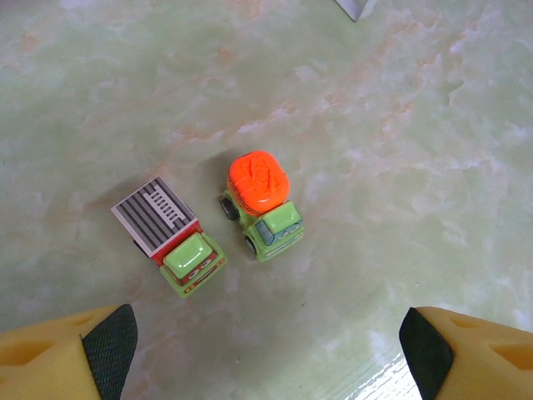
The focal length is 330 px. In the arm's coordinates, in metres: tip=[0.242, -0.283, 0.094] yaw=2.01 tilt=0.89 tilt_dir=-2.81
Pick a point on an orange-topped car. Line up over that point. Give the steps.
Orange-topped car: pixel (261, 204)
Spot straight below the gripper: (249, 312)
Gap right in the picture ≈ 0.001 m
Gap up in the picture ≈ 0.047 m
Picture right, in the arm's axes = (cos(yaw), sin(yaw)) = (cos(2.01), sin(2.01)) = (-0.425, 0.905)
Picture up, in the arm's axes = (-sin(yaw), cos(yaw)) = (-0.905, -0.425)
Move = gap right * picture right + gap up * picture up = 0.001 * (-0.425, 0.905) + 0.047 * (-0.905, -0.425) = (-0.043, -0.019) m
New position = tip + move = (0.242, -0.283) + (-0.043, -0.019) = (0.199, -0.302) m
Length of the move = sqrt((-0.043)^2 + (-0.019)^2) = 0.047 m
Lined up before the move (within 0.02 m)? 0.047 >= 0.02, so no
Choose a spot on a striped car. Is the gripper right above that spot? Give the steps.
Striped car: pixel (171, 235)
Spot straight below the gripper: (249, 312)
Gap right in the picture ≈ -0.038 m
Gap up in the picture ≈ 0.029 m
Picture right, in the arm's axes = (cos(yaw), sin(yaw)) = (cos(2.01), sin(2.01)) = (-0.425, 0.905)
Picture up, in the arm's axes = (-sin(yaw), cos(yaw)) = (-0.905, -0.425)
Move = gap right * picture right + gap up * picture up = -0.038 * (-0.425, 0.905) + 0.029 * (-0.905, -0.425) = (-0.010, -0.047) m
New position = tip + move = (0.242, -0.283) + (-0.010, -0.047) = (0.232, -0.330) m
Length of the move = sqrt((-0.010)^2 + (-0.047)^2) = 0.048 m
Lined up (within 0.02 m)? 0.048 >= 0.02, so no
